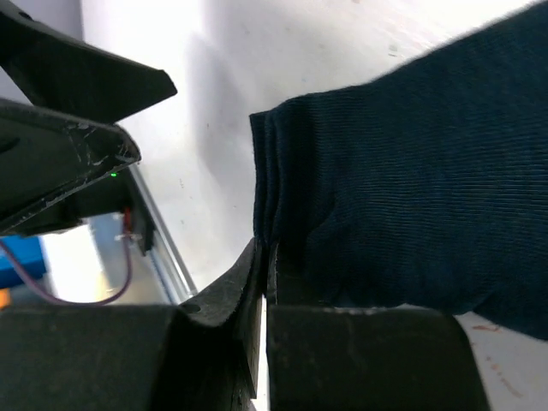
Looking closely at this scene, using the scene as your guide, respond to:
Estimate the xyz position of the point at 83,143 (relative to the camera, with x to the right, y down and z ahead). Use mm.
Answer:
(-68, -21, 115)

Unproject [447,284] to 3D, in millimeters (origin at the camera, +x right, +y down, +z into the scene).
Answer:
(54, 26, 108)

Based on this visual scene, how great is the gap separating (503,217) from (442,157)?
0.078ft

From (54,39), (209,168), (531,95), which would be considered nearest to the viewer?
(531,95)

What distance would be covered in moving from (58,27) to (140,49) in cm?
33.3

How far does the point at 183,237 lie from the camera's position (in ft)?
1.071

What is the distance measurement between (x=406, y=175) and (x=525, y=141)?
3.5cm

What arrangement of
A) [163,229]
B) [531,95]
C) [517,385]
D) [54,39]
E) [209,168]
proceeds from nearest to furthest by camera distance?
[531,95] → [517,385] → [54,39] → [209,168] → [163,229]

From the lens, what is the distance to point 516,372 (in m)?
0.104

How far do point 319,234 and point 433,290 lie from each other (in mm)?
48

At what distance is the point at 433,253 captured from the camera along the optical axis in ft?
0.360

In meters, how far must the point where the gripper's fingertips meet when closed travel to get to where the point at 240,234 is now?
0.085

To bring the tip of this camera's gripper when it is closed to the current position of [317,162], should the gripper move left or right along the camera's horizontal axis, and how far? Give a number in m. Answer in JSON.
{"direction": "right", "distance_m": 0.020}

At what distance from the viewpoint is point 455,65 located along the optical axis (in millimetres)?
96

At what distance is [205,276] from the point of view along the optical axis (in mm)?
300

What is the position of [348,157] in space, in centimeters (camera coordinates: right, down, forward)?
(2.6, -1.8, 12.9)

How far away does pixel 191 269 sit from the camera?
326mm

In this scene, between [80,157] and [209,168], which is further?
[209,168]

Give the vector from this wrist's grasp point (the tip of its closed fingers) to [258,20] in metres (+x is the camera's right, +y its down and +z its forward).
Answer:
(-0.006, -0.111, 0.020)

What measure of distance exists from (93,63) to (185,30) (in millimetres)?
84

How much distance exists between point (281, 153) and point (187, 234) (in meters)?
0.200

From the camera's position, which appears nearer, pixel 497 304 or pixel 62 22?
pixel 497 304

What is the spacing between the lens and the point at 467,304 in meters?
0.105

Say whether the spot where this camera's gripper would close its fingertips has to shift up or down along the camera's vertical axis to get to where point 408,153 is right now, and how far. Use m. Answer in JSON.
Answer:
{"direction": "up", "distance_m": 0.035}

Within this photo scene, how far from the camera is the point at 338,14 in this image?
0.426 feet

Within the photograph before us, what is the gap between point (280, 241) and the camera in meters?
0.137

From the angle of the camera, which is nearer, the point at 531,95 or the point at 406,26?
the point at 531,95
